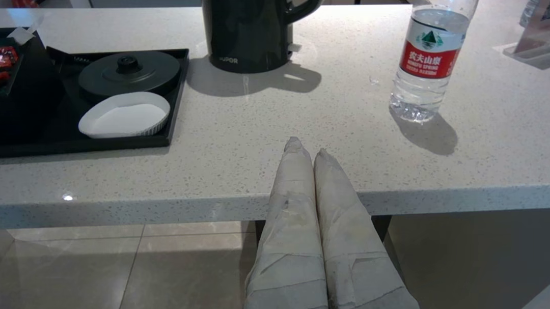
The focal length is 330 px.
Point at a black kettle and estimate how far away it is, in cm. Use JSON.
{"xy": [247, 23], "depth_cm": 46.4}
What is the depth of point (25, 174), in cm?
34.7
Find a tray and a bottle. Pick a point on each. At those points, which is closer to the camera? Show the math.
Tray: at (61, 140), depth ≈ 38.5 cm
Bottle: at (439, 22), depth ≈ 34.7 cm
Compare the depths: 34.7 < 38.5
Closer: bottle
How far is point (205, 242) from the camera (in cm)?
134.0
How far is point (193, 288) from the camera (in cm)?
120.3
